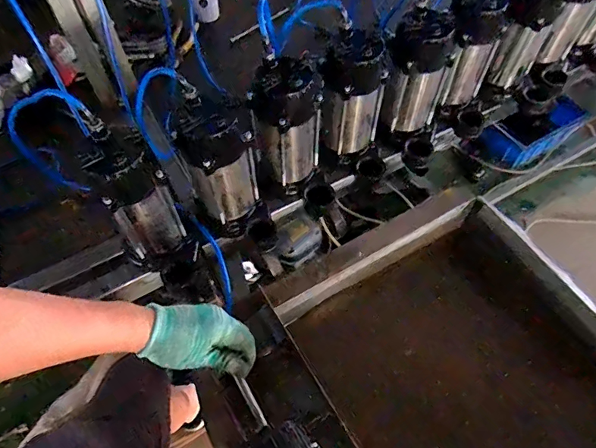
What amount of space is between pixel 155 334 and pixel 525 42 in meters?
0.806

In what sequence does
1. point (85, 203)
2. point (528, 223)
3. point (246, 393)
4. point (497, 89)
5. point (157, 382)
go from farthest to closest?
point (528, 223) > point (497, 89) > point (85, 203) > point (157, 382) > point (246, 393)

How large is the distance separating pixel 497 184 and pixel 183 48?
1.281m

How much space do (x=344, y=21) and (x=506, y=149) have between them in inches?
50.32

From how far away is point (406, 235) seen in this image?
74.6cm

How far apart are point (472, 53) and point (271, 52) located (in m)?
0.377

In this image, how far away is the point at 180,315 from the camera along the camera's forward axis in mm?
509

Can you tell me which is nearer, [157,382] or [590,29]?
[157,382]

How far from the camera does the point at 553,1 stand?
748 millimetres

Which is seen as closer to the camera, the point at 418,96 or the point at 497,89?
the point at 418,96

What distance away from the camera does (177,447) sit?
1.236 m

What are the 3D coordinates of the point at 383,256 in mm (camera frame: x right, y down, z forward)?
(147, 56, 744)

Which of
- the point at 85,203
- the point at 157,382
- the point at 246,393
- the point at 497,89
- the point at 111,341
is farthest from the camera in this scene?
the point at 497,89

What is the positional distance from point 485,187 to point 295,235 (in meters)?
0.842

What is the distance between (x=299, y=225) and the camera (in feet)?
4.531

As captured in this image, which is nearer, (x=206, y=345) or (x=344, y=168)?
(x=206, y=345)

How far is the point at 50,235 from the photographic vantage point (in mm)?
788

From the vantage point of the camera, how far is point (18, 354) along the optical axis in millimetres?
391

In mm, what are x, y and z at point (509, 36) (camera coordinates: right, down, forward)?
(390, -345, 792)

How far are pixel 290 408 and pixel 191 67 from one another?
763mm

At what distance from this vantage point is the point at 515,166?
5.733 feet

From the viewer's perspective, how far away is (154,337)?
0.482 metres

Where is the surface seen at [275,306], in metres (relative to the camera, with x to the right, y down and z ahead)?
(-0.035, 0.128, 0.669)
